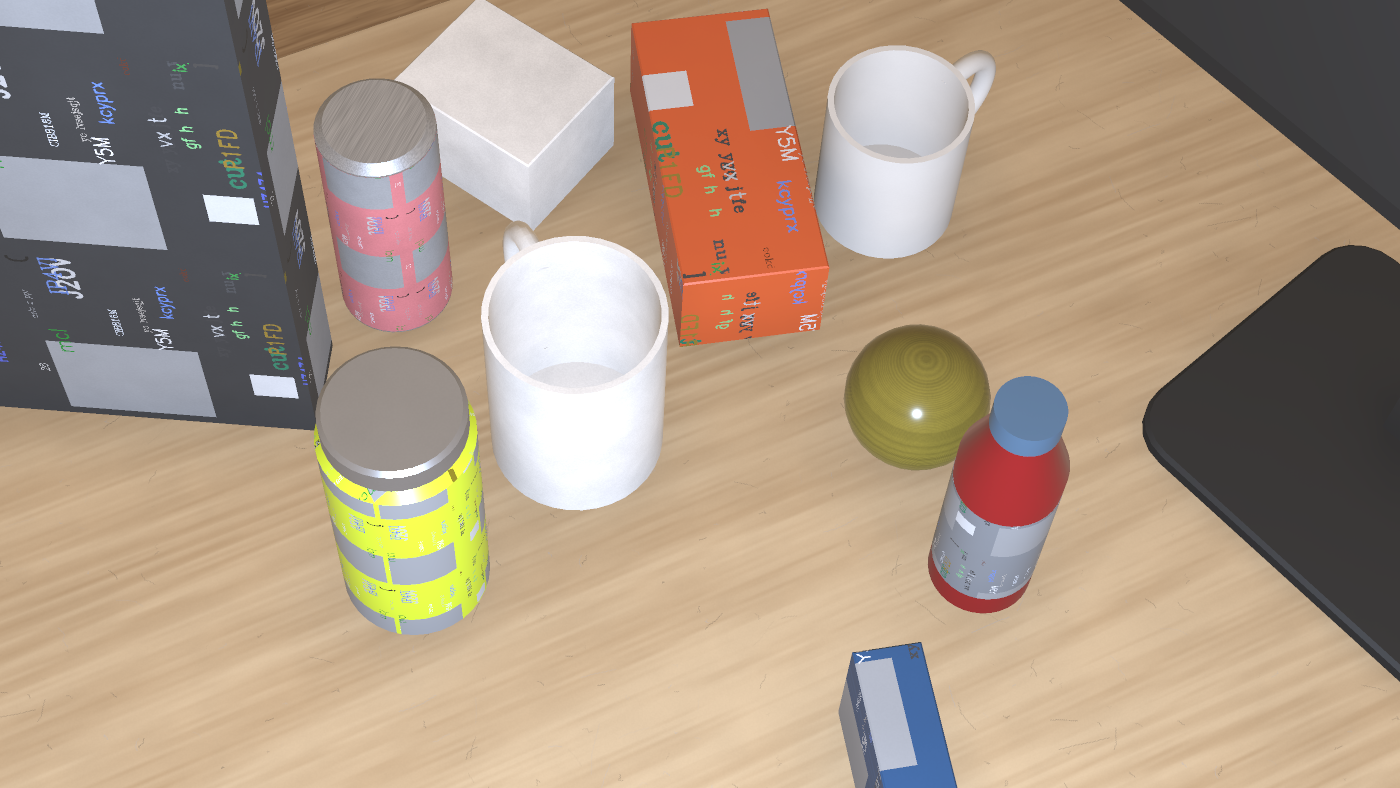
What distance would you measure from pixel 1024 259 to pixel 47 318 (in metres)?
0.463

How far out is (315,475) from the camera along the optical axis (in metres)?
1.046

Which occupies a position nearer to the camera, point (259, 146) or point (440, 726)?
point (259, 146)

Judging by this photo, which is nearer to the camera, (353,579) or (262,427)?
(353,579)

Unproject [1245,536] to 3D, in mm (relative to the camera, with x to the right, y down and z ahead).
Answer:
(249, 65, 1042)

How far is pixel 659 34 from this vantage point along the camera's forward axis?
1.114m

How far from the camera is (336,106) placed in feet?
3.236

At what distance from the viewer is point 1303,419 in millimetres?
1070

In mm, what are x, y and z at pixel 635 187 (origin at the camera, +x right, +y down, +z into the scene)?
(-32, -103, 1135)

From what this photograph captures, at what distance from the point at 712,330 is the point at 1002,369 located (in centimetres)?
14.0

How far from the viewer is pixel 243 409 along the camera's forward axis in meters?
1.045

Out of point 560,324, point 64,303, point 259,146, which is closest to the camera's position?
point 259,146

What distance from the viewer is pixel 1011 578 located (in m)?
0.996

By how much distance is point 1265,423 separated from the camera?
106.8 cm

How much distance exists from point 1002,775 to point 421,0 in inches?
52.05

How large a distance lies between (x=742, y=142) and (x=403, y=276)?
0.570 ft

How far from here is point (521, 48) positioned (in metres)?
1.105

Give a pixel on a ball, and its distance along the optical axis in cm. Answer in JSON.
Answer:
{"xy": [915, 396], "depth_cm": 100.7}
